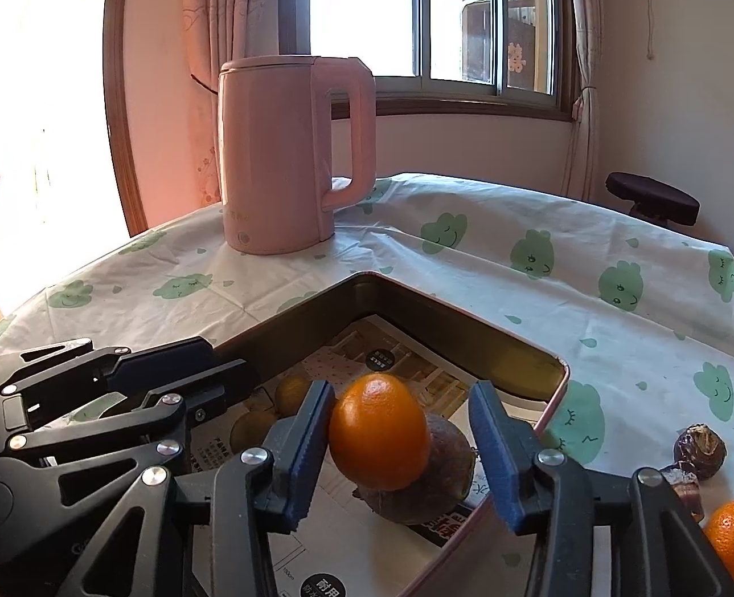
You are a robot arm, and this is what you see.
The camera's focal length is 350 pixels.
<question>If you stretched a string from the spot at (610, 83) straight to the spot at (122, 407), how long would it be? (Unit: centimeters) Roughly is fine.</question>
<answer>Roughly 267 centimeters.</answer>
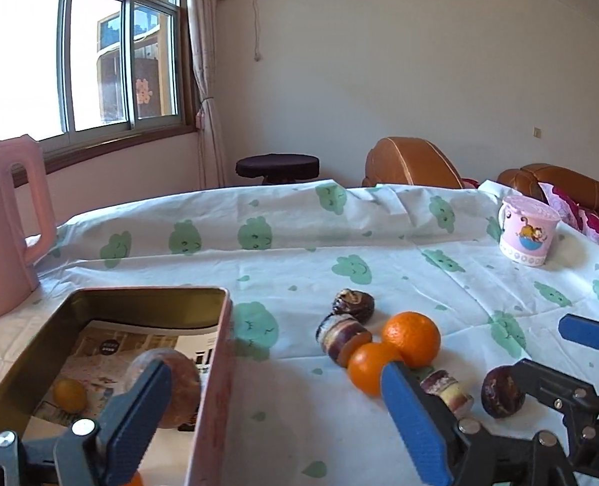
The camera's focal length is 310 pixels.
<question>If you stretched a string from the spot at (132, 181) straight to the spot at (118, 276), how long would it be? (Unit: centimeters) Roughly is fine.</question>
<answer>Roughly 146 centimeters.</answer>
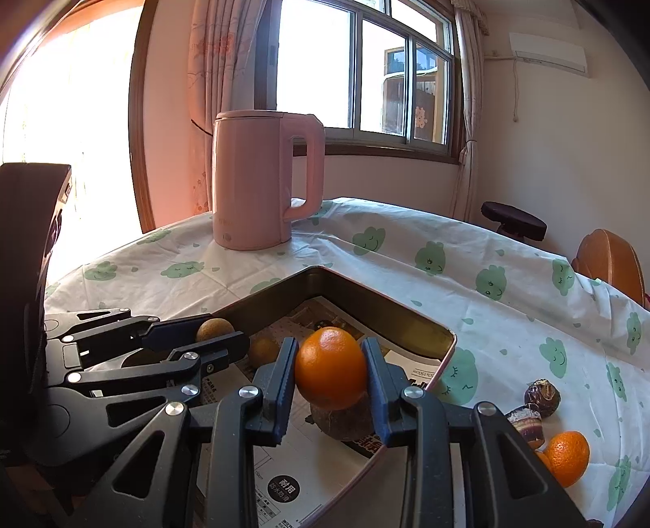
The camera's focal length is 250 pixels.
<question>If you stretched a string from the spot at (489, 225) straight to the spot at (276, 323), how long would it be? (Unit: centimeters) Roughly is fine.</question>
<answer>Roughly 232 centimeters.</answer>
